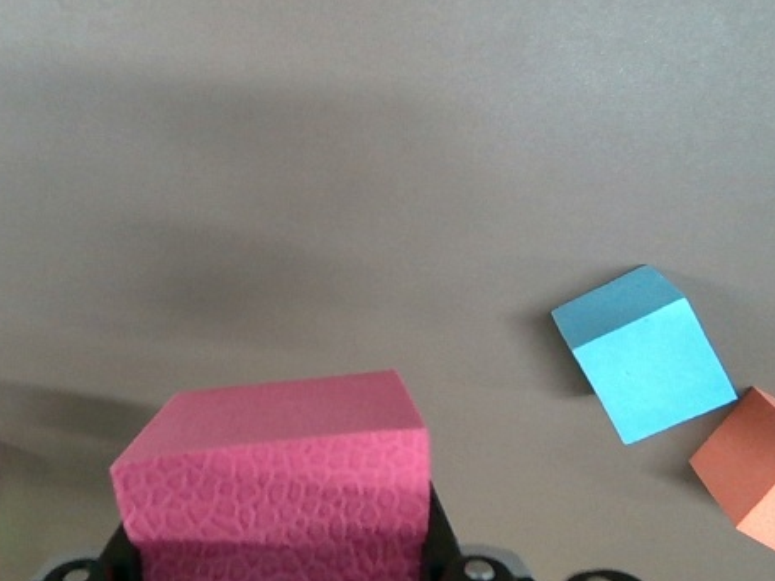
Question: the teal block @ [643, 354], width
Answer: Approximately 5.8 centimeters

Question: What's the 3D distance the teal block @ [643, 354] to the red block @ [276, 525]?
Answer: Approximately 25.2 centimeters

Question: Can you see whether the red block @ [276, 525] or the teal block @ [643, 354] is farther from the camera?
Answer: The teal block

